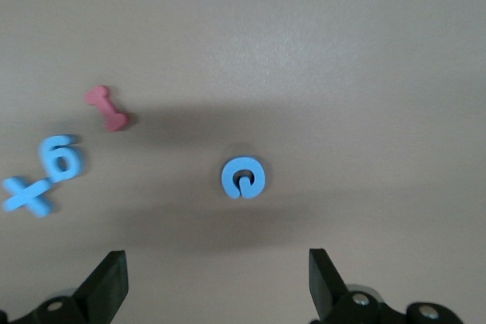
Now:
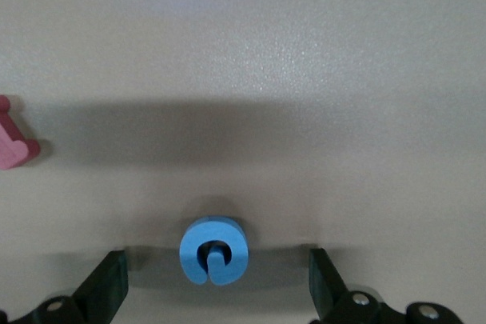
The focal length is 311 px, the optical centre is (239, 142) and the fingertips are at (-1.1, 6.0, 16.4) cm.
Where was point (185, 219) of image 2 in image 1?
[224, 158]
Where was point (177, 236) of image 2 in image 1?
[218, 169]
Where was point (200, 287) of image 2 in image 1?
[234, 202]
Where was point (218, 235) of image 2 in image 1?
[246, 166]
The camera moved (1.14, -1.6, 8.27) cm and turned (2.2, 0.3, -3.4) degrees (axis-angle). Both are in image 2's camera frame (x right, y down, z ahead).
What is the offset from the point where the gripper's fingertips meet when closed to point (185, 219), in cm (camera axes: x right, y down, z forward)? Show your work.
Match in image 1: (224, 158)
Lens distortion: small
Corrected for the turn = (224, 158) rotated by (-2.2, -0.3, 3.4) degrees = (221, 169)
Disparity in y = 169 − 219 = -50 px
Pixels from centre = 169 − 142 = 27 px
Depth = (focal length × move down − pixels from centre × move ahead) / disparity = (311 × (-1.6) − 27 × 8.27) / (-50) = (-497.6 − 223.29) / (-50) = -720.89 / (-50) = 14.4 cm
Right of the camera = (x − centre x) × depth / focal length = (185 − 239) × 14.4 / 311 = -2.5 cm
Down from the camera = (y − centre y) × depth / focal length = (219 − 142) × 14.4 / 311 = 3.6 cm
Offset = (right, down, depth) − fingertips = (-2.5, 3.6, 14.4) − (-1.1, 6.0, 16.4) = (-1.4, -2.4, -2.0) cm
Is that point where the fingertips would close? no
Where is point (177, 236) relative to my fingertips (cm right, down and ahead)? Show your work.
Match in image 1: (218, 169)
Lens distortion: small
Corrected for the turn = (218, 169) rotated by (-2.2, -0.3, 3.4) degrees = (214, 180)
Disparity in y = 180 − 236 = -56 px
Pixels from centre = 180 − 142 = 38 px
Depth = (focal length × move down − pixels from centre × move ahead) / disparity = (311 × (-1.6) − 38 × 8.27) / (-56) = (-497.6 − 314.26) / (-56) = -811.86 / (-56) = 14.5 cm
Right of the camera = (x − centre x) × depth / focal length = (177 − 239) × 14.5 / 311 = -2.9 cm
Down from the camera = (y − centre y) × depth / focal length = (236 − 142) × 14.5 / 311 = 4.4 cm
Offset = (right, down, depth) − fingertips = (-2.9, 4.4, 14.5) − (-1.1, 6.0, 16.4) = (-1.8, -1.6, -1.9) cm
Is that point where the fingertips would close? maybe
